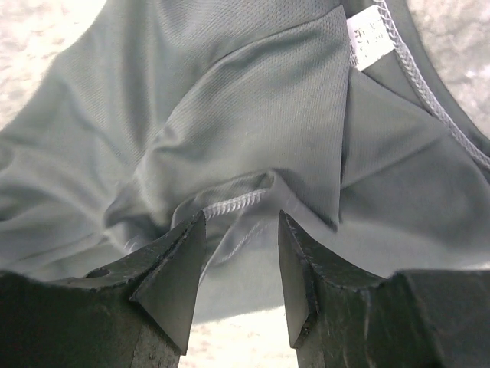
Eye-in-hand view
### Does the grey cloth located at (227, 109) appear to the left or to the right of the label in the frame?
left

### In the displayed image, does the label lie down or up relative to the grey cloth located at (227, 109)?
up

